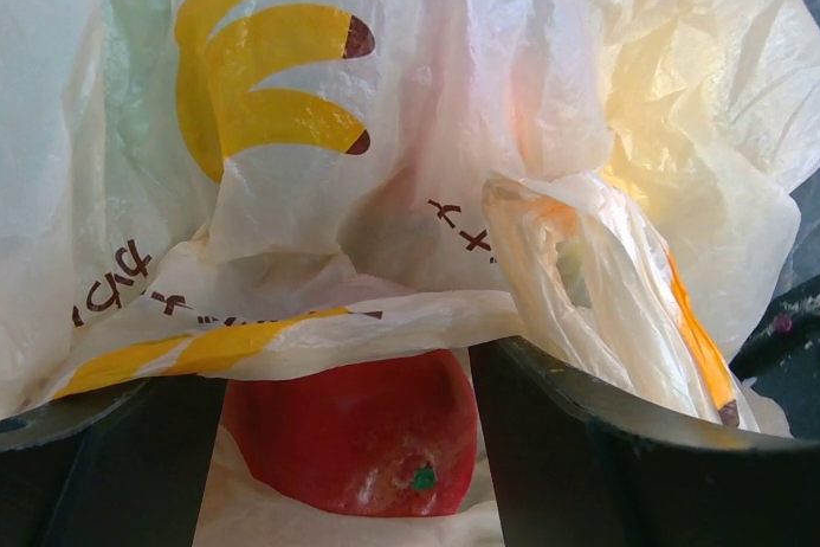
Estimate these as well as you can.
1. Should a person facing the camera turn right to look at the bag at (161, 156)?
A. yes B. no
A
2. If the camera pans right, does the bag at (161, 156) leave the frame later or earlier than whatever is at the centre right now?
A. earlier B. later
A
